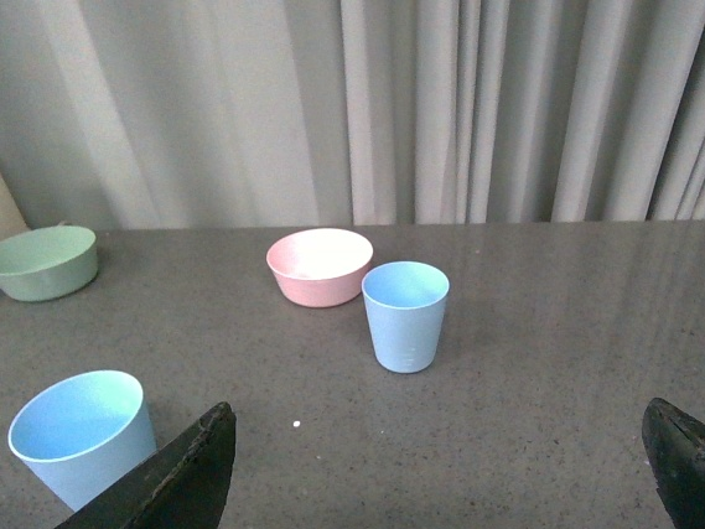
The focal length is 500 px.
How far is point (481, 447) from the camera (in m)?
0.38
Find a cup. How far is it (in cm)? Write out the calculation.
Position in the image: (405, 294)
Edge pixels: (405, 262), (405, 372)
Size in pixels = 372 - 262 = 110 px
True size: about 10.3 cm
Depth = focal length * true size / size in pixels = 500 * 10.3 / 110 = 46.8 cm
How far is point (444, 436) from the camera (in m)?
0.39
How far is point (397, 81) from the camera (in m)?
0.63
